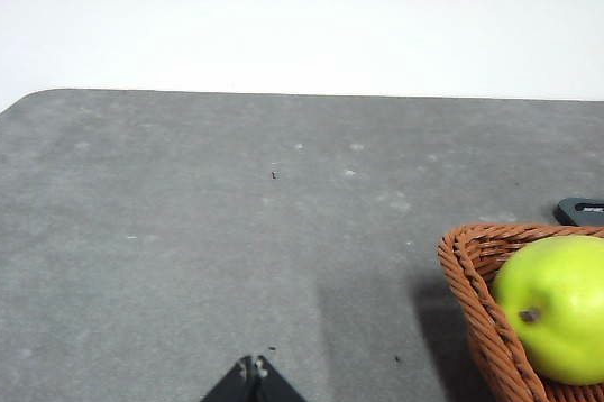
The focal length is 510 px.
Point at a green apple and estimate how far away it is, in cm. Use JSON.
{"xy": [548, 289], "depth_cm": 23.3}
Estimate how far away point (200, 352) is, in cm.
29.9
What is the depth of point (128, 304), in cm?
33.3
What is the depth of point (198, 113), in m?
0.65
